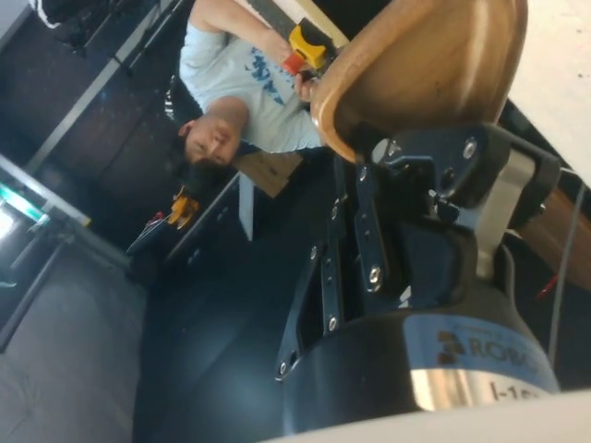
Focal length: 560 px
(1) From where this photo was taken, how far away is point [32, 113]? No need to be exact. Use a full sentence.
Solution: From the lens, point [32, 113] is about 4.3 metres away.
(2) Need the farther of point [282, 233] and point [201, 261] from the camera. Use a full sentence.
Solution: Of the two, point [282, 233] and point [201, 261], the farther is point [201, 261].
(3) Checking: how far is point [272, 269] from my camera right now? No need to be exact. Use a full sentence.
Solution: The scene depth at point [272, 269] is 3.0 metres.
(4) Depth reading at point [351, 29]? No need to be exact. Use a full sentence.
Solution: In this image, the depth of point [351, 29] is roughly 1.1 metres.
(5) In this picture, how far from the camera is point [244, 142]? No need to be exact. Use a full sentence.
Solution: The distance between the camera and point [244, 142] comes out to 2.0 metres.
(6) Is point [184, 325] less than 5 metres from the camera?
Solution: Yes.
